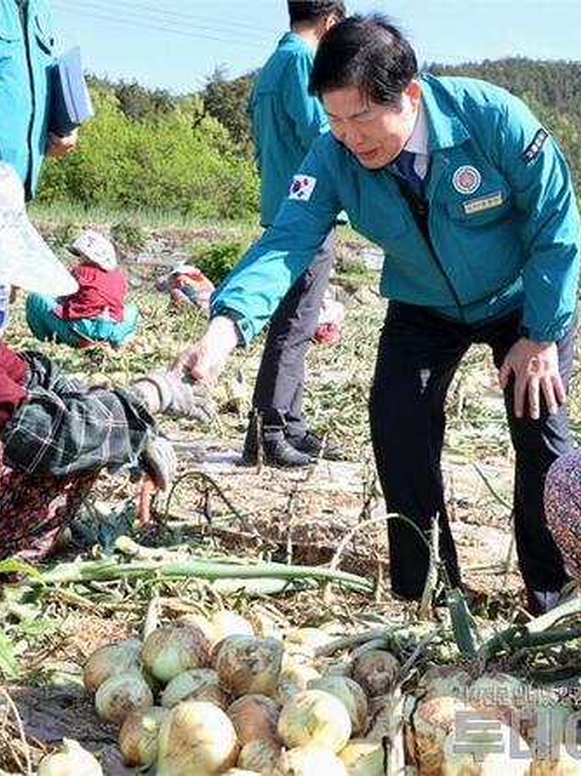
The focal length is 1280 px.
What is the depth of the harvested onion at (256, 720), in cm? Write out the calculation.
Edges: (227, 712), (279, 712)
True size ≈ 8.3 cm
Size in pixels = 279 - 227 = 52 px
Depth = focal length × true size / size in pixels = 1280 × 8.3 / 52 = 204.3 cm
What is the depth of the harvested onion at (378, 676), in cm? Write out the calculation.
Edges: (350, 672), (400, 672)
True size ≈ 8.8 cm
Size in pixels = 400 - 350 = 50 px
Depth = focal length × true size / size in pixels = 1280 × 8.8 / 50 = 225.3 cm
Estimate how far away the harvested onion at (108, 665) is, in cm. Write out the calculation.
Edges: (83, 676), (141, 645)
True size ≈ 11.9 cm
Size in pixels = √((141 - 83)² + (676 - 645)²) = 66 px
Depth = focal length × true size / size in pixels = 1280 × 11.9 / 66 = 230.8 cm
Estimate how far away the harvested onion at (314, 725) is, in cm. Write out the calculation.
Edges: (277, 721), (351, 721)
True size ≈ 11.5 cm
Size in pixels = 351 - 277 = 74 px
Depth = focal length × true size / size in pixels = 1280 × 11.5 / 74 = 198.9 cm
